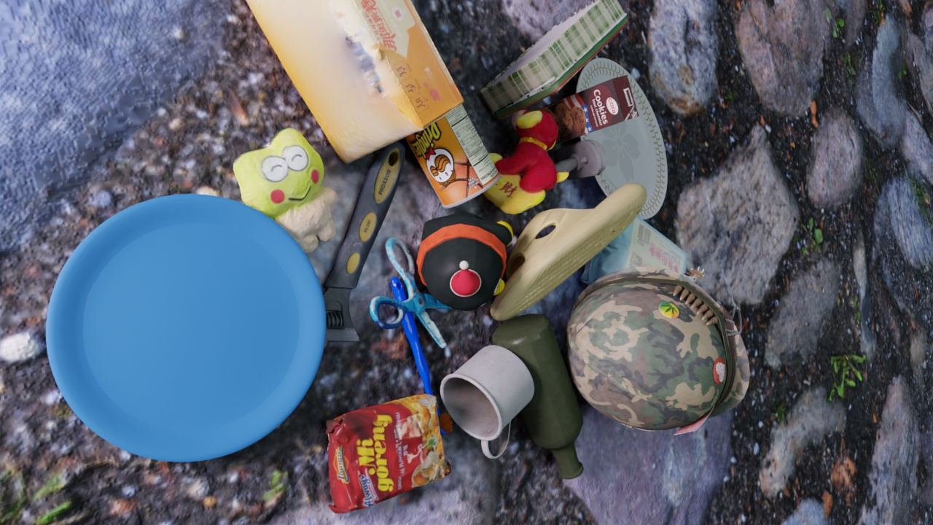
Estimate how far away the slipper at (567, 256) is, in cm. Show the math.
Opposite edges: (490, 314), (645, 188)
Actual span parallel to the image plane ≈ 24.4 cm
Apparent span = sqrt((645 - 490)^2 + (314 - 188)^2) = 200 px
Focal length ≈ 670 px
Distance from the camera = focal length * actual span / apparent span = 670 * 24.4 / 200 = 81.7 cm
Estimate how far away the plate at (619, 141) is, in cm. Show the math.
Opposite edges: (603, 58), (645, 219)
Actual span parallel to the image plane ≈ 24.3 cm
Apparent span = sqrt((645 - 603)^2 + (219 - 58)^2) = 166 px
Distance from the camera = focal length * actual span / apparent span = 670 * 24.3 / 166 = 98.1 cm
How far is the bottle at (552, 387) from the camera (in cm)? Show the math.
Opposite edges: (516, 316), (578, 476)
Actual span parallel to the image plane ≈ 20.4 cm
Apparent span = sqrt((578 - 516)^2 + (476 - 316)^2) = 172 px
Distance from the camera = focal length * actual span / apparent span = 670 * 20.4 / 172 = 79.5 cm
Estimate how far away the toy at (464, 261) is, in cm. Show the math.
Opposite edges: (463, 212), (463, 311)
Actual span parallel to the image plane ≈ 10.5 cm
Apparent span = 311 - 212 = 99 px
Distance from the camera = focal length * actual span / apparent span = 670 * 10.5 / 99 = 71.1 cm
